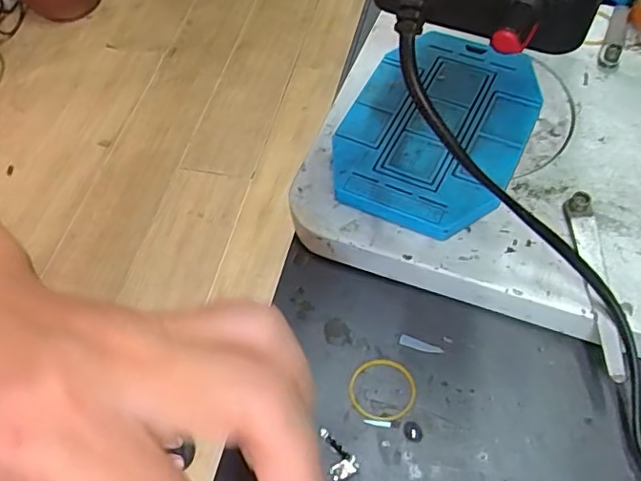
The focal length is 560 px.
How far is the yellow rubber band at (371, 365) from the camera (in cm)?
24.7
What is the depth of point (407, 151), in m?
0.27
